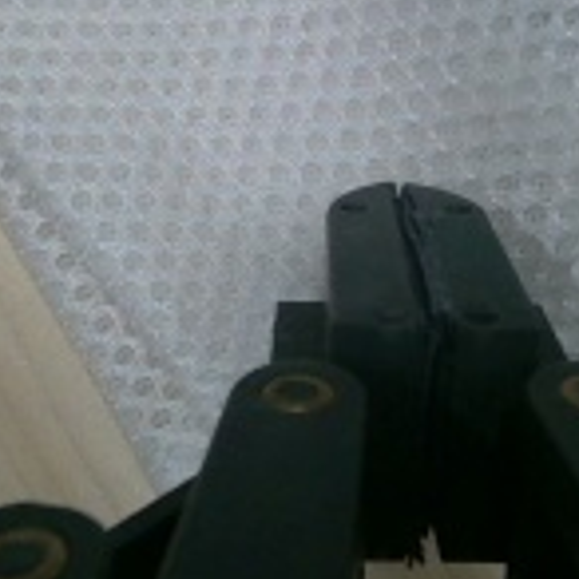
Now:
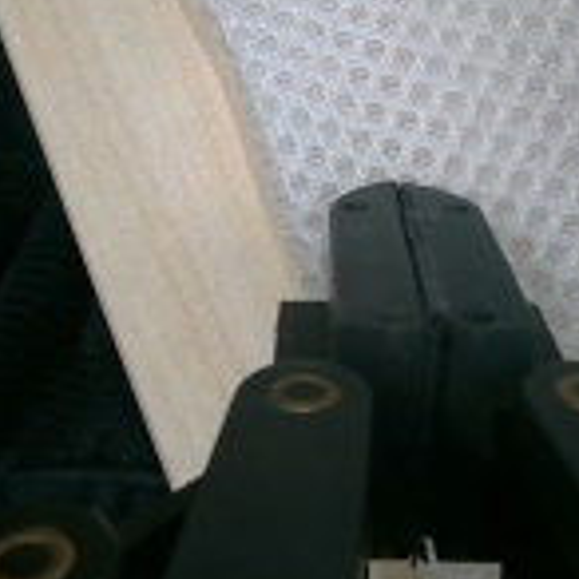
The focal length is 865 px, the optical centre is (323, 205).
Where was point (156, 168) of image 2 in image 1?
out of view
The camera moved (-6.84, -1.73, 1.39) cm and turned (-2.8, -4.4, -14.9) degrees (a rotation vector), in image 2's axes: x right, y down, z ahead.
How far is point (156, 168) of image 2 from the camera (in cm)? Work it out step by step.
Same point in image 1: out of view, so can't triangulate
Estimated depth ≈ 12.3 cm
